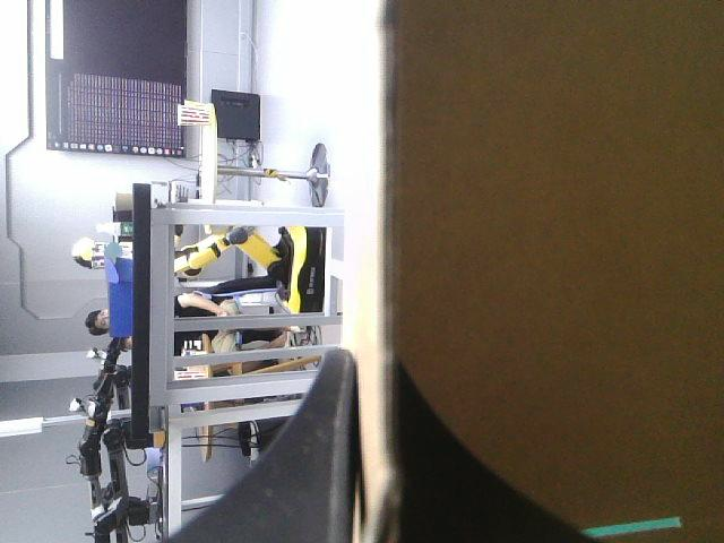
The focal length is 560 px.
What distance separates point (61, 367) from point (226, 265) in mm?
1705

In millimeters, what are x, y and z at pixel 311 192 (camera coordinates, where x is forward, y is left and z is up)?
(3698, 306, 337)

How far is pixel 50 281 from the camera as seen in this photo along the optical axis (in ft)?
16.736

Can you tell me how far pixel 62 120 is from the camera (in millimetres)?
5104

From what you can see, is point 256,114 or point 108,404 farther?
point 256,114

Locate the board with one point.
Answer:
(544, 226)

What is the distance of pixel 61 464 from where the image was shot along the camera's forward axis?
155.79 inches

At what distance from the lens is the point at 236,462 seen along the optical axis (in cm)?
356.8

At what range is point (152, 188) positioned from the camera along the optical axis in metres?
1.598

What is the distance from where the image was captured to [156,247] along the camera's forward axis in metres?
1.615

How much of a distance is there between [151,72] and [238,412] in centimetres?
441.4

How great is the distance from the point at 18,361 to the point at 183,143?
240.3 cm

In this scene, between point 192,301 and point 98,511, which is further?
point 192,301

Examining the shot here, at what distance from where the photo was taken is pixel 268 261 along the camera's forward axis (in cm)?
349.8

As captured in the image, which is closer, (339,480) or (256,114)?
(339,480)

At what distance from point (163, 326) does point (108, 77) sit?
435.4 cm

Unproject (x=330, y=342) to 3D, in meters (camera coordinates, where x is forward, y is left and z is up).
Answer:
(3.232, 0.156, -0.571)

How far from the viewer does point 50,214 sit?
5090 mm
